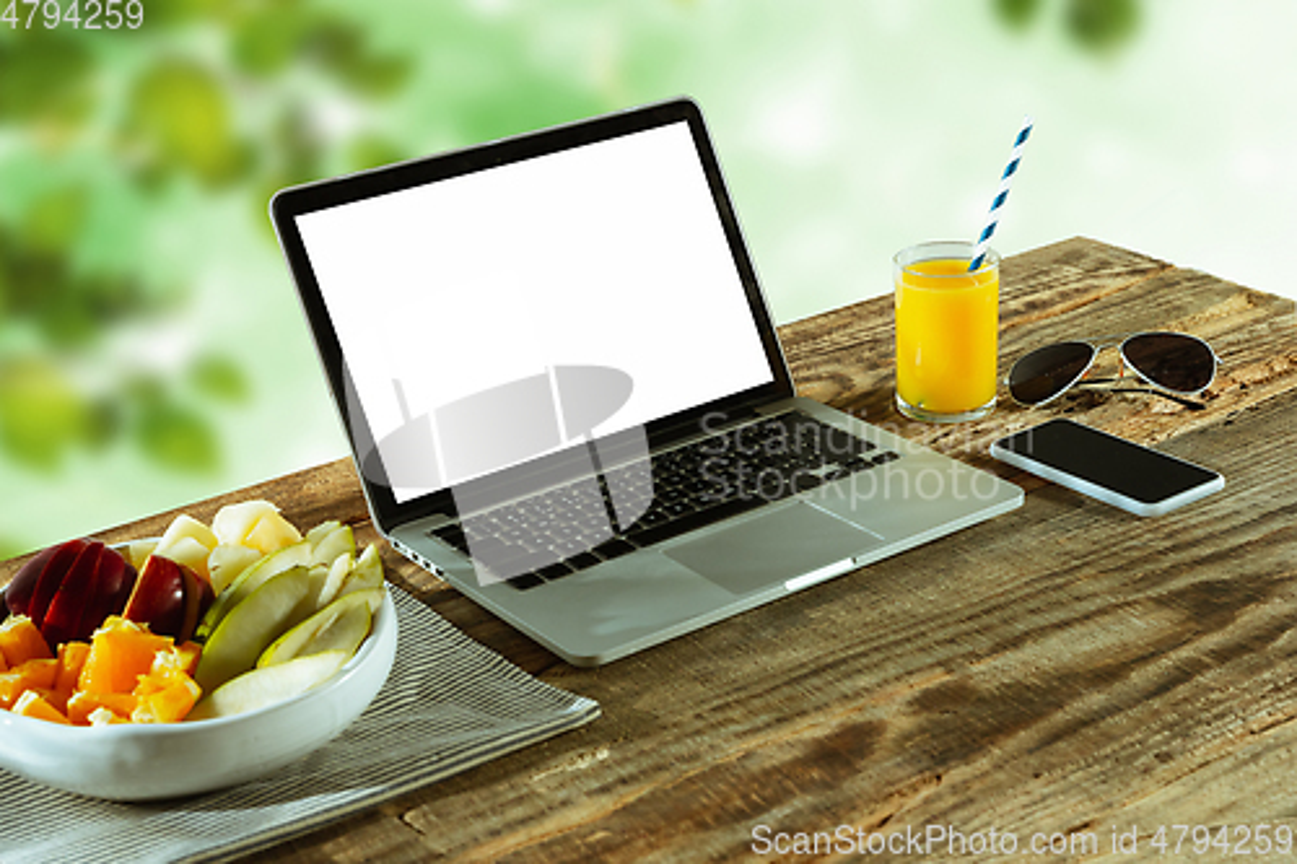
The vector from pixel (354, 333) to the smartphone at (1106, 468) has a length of 0.46 meters.
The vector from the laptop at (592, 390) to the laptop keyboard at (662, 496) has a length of 0.11 meters.
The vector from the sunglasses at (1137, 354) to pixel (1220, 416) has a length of 0.08 meters.
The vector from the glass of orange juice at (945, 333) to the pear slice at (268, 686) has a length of 0.54 meters.
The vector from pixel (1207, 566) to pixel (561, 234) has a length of 0.45 meters.
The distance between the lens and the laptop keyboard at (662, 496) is 1.25 meters.
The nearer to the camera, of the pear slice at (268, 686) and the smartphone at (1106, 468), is the pear slice.
